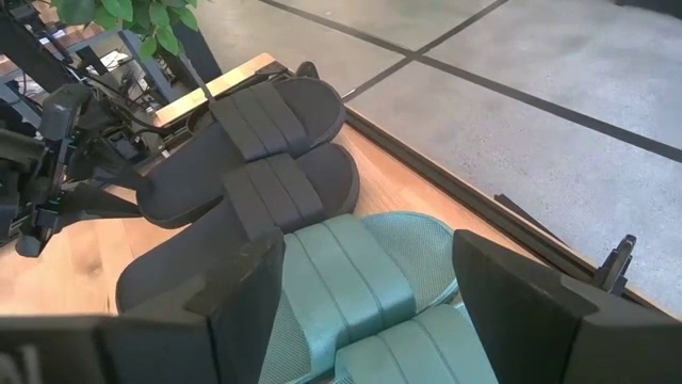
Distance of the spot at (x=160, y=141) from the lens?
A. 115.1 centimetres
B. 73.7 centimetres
B
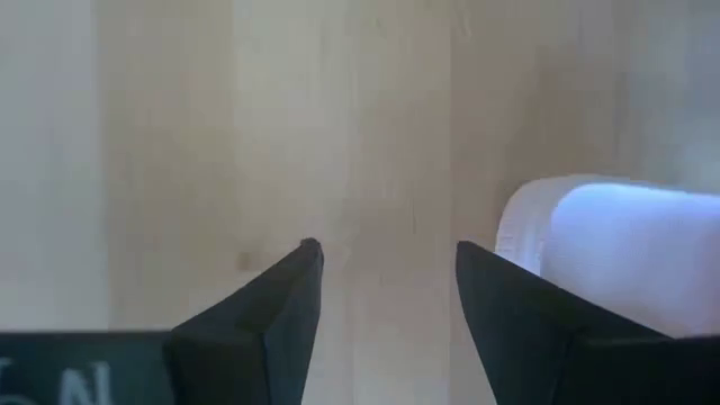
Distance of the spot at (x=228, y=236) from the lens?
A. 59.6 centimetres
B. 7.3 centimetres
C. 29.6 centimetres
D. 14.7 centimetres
D
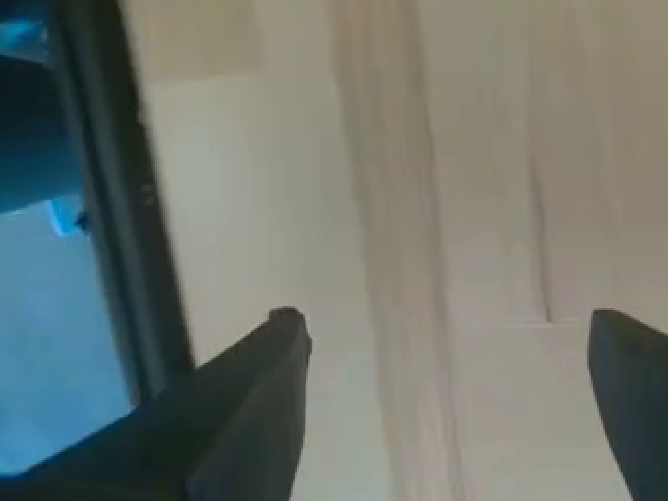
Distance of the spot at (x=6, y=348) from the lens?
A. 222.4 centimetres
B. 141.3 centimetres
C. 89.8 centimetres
B
